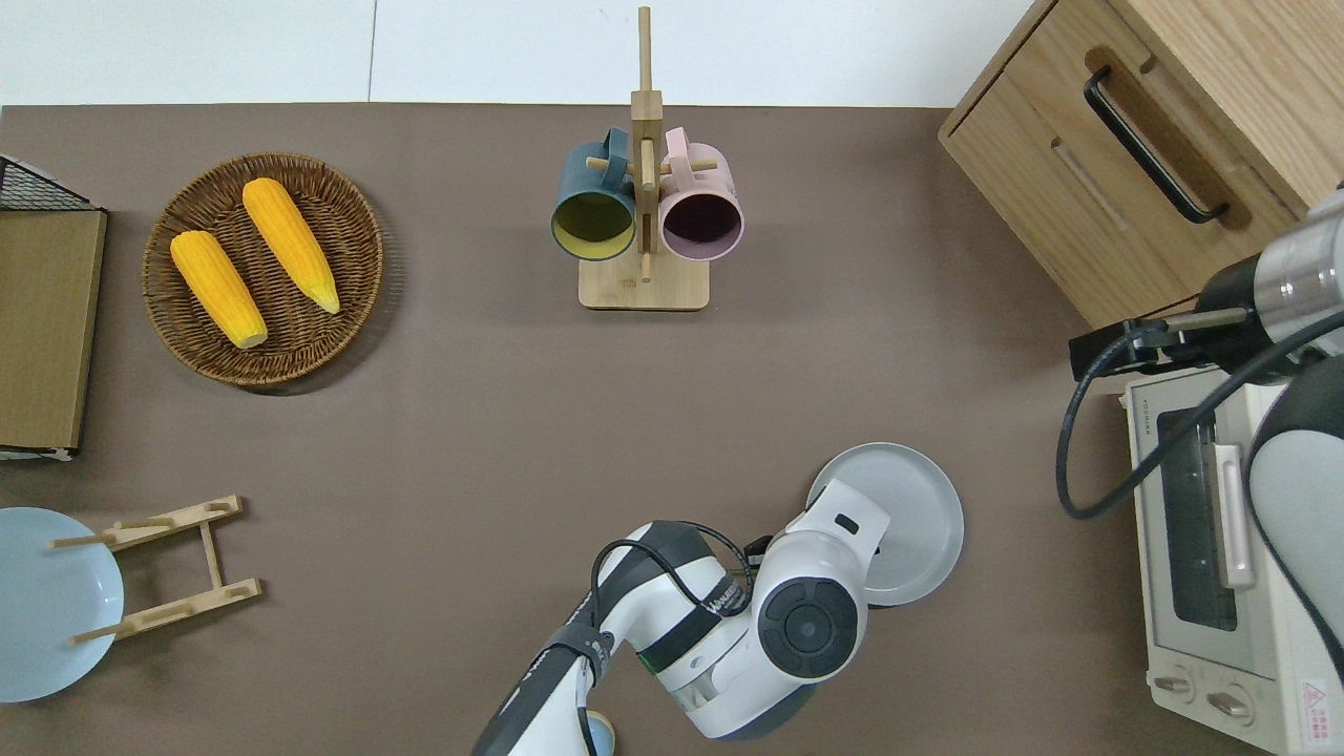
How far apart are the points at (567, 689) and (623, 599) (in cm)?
8.2
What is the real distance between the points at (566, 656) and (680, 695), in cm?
12.1
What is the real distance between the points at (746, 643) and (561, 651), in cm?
13.2
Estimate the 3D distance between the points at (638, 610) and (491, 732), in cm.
13.6
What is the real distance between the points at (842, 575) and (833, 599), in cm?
2.2
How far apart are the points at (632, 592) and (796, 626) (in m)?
0.122
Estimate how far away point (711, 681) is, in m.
0.540
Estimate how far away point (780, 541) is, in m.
0.621
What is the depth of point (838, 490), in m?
0.648
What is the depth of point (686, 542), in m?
0.575
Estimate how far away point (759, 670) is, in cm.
51.5
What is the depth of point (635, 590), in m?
0.542
